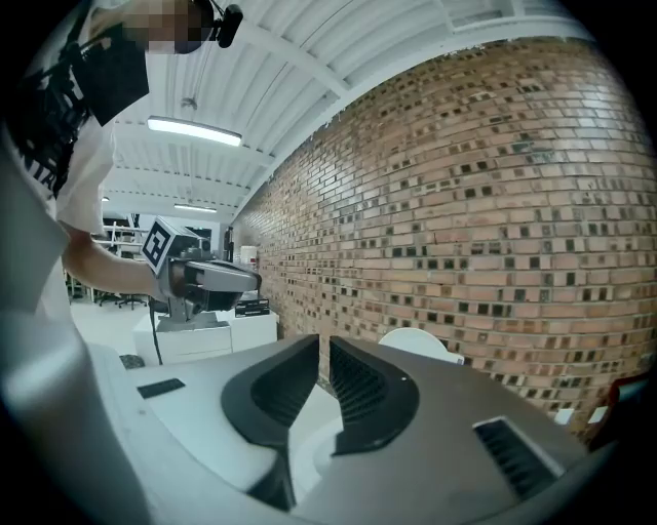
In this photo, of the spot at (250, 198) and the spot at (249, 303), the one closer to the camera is the spot at (249, 303).
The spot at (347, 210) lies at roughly 1.03m from the camera.
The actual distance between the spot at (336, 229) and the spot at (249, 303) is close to 1.14m.
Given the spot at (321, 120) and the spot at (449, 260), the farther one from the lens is the spot at (321, 120).
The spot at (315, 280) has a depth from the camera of 1.26m.
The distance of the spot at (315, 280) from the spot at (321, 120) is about 1.66m.
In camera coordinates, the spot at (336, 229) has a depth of 1.10m.
